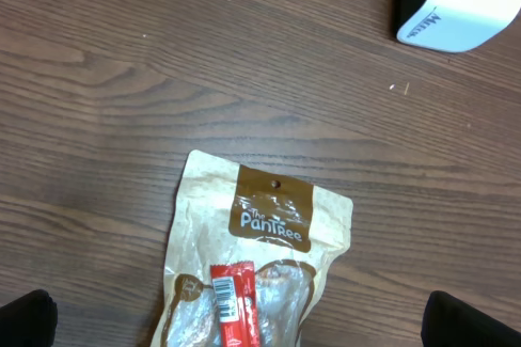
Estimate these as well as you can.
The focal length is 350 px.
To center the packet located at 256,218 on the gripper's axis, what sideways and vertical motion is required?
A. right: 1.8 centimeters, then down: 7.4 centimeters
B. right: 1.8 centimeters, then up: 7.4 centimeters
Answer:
A.
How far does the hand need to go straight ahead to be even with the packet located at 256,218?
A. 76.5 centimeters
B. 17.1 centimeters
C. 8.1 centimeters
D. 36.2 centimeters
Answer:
B.
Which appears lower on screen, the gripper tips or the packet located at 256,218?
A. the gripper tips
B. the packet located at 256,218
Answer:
A.
